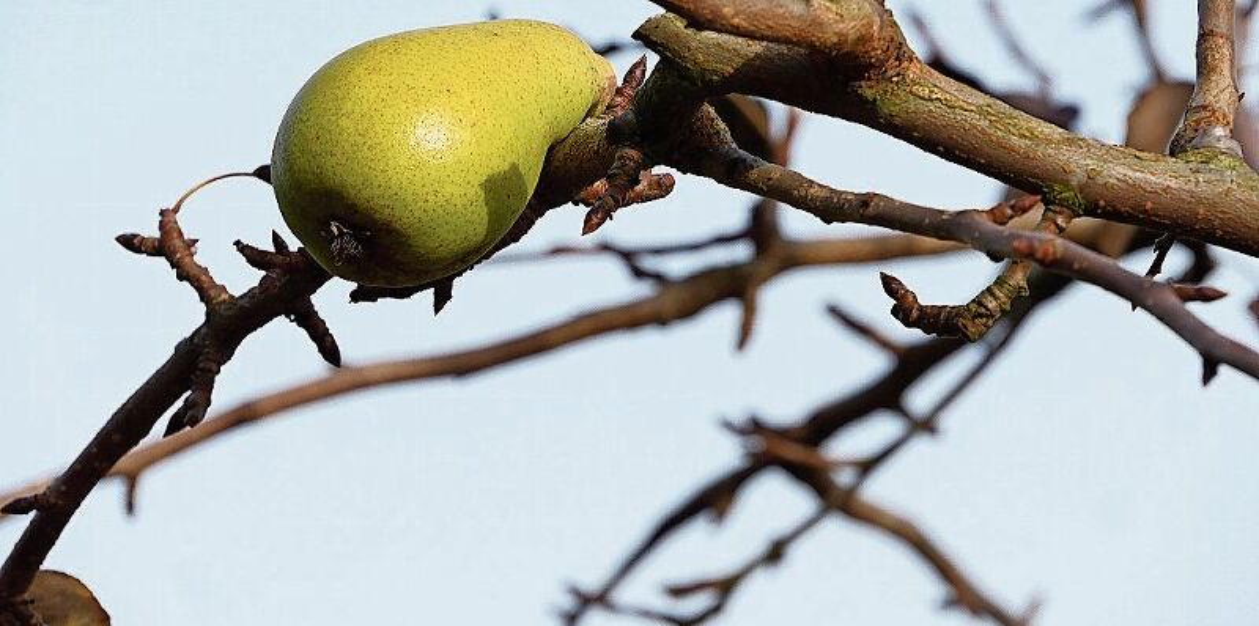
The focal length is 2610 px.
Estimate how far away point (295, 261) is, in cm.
68.4
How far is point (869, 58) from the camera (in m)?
0.573
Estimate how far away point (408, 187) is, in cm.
64.4
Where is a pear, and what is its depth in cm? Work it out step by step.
Pixel: (428, 143)
Edge pixels: (290, 225), (589, 49)
Apparent span = √((589 − 290)² + (225 − 49)²) = 347 px
Physical span ≈ 8.7 cm
Distance from the camera = focal length × physical span / apparent span = 2610 × 8.7 / 347 = 65.4 cm
